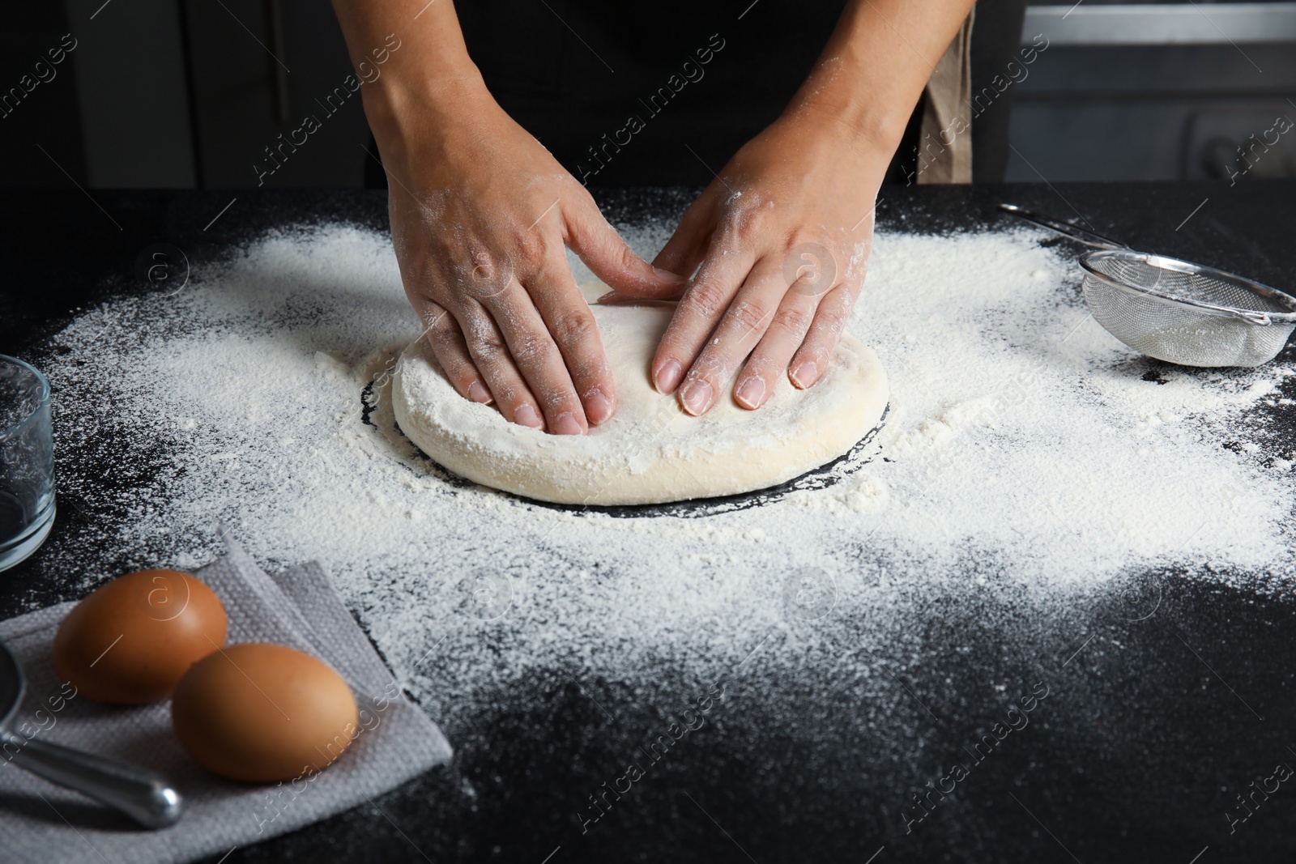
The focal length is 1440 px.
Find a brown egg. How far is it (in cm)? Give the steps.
Pixel: (263, 712)
Edges: (172, 708), (358, 718)
Apparent size = sqrt((358 - 172)**2 + (718 - 708)**2) = 186 px
Real size ~ 5.9 cm
Distance from the camera = focal length * real size / apparent size = 1440 * 5.9 / 186 = 45.7 cm
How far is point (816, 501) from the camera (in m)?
0.60
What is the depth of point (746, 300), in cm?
64.5
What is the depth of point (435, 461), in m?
0.63
